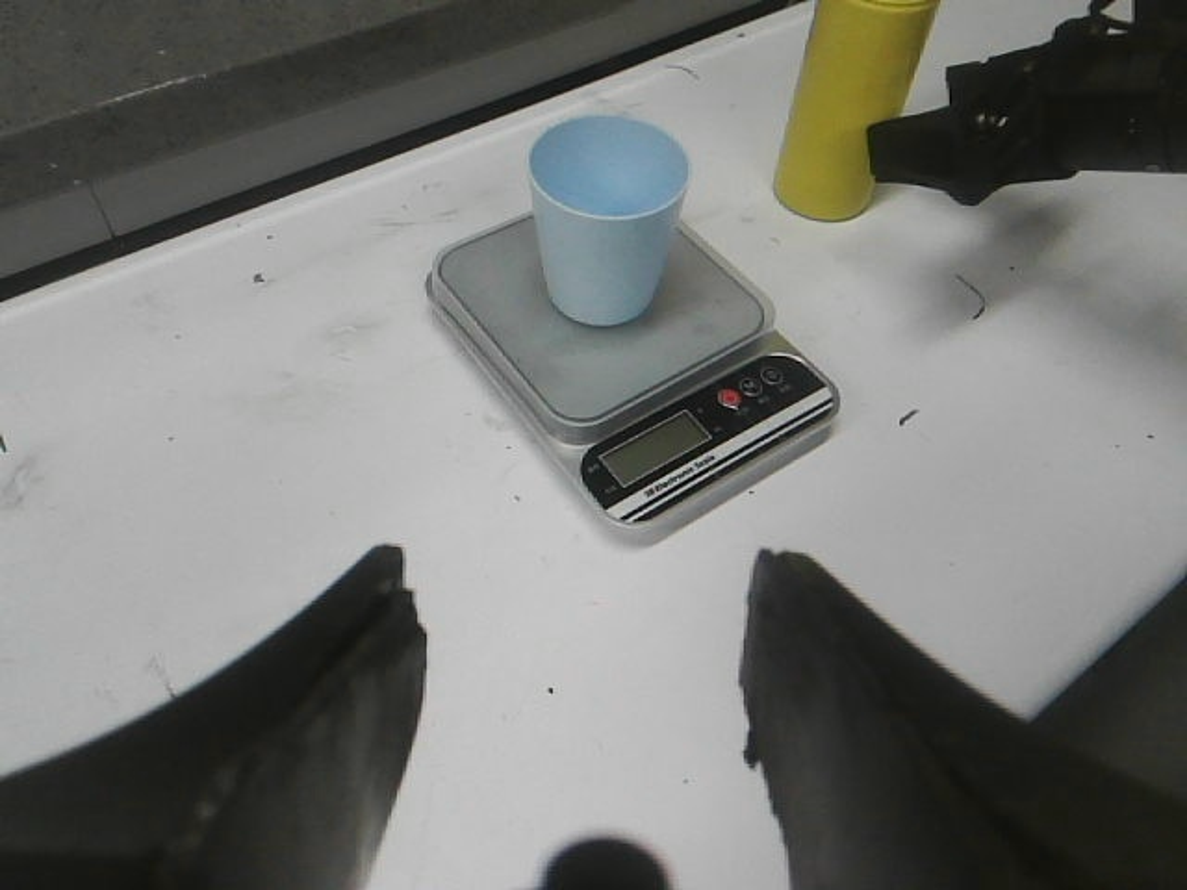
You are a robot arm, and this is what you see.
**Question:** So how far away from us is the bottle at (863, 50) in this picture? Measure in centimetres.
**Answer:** Approximately 48.1 cm

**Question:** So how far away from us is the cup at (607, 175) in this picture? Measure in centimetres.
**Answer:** Approximately 45.4 cm

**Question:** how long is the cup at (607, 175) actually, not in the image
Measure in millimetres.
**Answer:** Approximately 100 mm

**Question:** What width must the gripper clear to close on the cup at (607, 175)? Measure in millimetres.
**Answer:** Approximately 65 mm

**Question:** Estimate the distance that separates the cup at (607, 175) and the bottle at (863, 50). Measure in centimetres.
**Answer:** Approximately 15.5 cm

